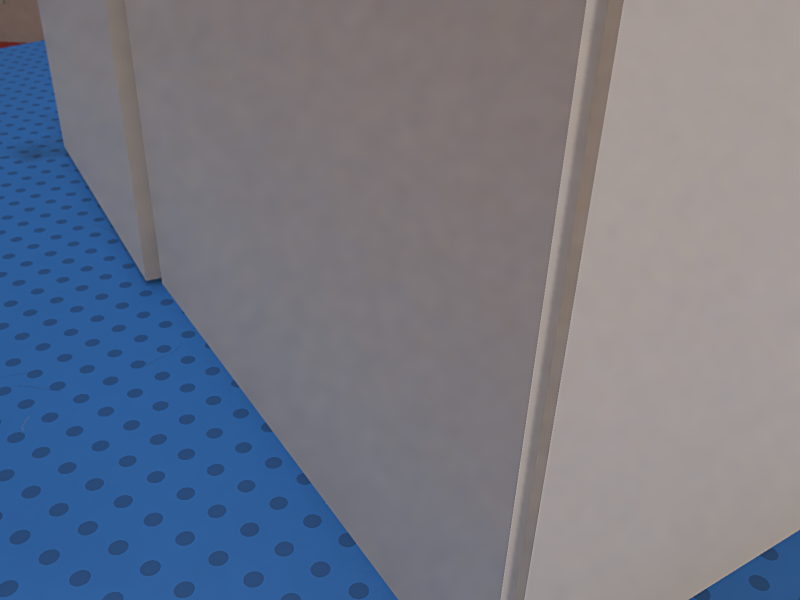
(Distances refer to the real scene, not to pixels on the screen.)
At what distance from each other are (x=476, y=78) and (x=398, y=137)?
1.47 inches

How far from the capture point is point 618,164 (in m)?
0.158

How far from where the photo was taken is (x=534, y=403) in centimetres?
18.5

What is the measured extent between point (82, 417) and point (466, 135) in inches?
10.09

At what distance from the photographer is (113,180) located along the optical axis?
483mm

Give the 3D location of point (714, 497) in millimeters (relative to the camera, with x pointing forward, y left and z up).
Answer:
(256, -101, -63)

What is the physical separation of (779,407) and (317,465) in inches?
6.65

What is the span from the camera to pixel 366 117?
215 mm

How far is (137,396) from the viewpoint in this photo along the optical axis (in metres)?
0.374

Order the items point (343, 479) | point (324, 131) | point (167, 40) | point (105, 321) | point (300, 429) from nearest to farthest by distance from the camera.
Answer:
1. point (324, 131)
2. point (343, 479)
3. point (300, 429)
4. point (167, 40)
5. point (105, 321)

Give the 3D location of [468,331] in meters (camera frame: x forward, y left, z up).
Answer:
(0.198, -0.017, -0.008)

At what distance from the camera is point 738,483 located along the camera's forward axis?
26.1cm

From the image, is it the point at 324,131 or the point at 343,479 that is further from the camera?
the point at 343,479

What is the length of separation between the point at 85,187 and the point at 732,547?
49.5cm

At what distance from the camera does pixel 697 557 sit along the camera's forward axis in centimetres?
27.0

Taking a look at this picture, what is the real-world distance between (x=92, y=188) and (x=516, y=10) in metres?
0.479

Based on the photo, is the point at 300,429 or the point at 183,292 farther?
the point at 183,292

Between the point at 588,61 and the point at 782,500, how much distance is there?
0.213 metres

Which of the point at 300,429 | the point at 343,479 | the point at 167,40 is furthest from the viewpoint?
the point at 167,40

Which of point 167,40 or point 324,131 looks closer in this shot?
point 324,131

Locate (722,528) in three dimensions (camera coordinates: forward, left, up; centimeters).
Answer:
(27.1, -11.0, -7.8)

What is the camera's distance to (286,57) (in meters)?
0.248

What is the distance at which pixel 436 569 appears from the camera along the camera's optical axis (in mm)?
247
